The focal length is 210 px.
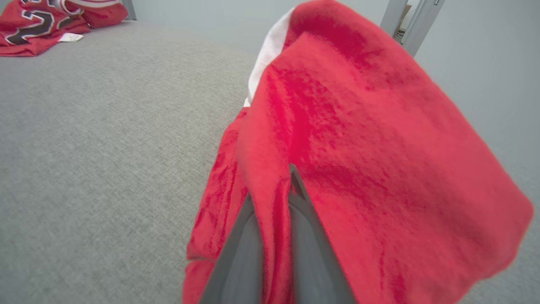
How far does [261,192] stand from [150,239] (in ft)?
0.283

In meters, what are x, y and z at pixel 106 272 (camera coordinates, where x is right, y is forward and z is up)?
(-0.089, 0.109, -0.066)

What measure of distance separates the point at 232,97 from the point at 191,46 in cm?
17.8

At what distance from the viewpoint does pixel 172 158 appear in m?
0.163

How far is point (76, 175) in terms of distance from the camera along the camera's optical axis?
0.485 feet

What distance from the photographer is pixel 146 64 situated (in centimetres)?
27.3

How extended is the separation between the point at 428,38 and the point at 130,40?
57.9cm

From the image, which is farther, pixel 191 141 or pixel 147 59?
pixel 147 59

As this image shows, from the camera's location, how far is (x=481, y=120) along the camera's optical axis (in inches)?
17.90

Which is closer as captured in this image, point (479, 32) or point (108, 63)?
point (108, 63)

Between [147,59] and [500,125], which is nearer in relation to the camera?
[147,59]

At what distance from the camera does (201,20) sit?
27.82 inches

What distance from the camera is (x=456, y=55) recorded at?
420mm

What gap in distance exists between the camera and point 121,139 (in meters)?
0.174

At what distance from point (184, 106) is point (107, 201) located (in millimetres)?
112

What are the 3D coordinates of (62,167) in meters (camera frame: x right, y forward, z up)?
(-0.156, 0.151, -0.013)

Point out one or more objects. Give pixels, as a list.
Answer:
- garment (359,147)

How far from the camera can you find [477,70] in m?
0.413
